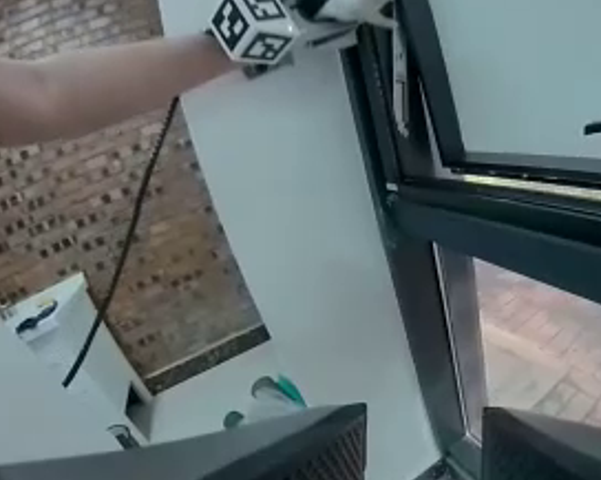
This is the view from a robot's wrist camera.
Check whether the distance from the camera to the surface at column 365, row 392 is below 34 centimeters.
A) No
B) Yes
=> A
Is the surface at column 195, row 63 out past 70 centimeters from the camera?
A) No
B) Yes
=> A
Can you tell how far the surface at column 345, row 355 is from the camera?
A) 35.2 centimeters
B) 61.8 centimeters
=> B
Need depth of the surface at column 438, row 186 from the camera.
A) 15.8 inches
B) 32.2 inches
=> A
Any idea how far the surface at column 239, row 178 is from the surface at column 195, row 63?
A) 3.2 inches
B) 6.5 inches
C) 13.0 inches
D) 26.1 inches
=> B
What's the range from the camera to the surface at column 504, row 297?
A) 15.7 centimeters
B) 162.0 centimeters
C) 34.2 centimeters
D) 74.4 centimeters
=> D
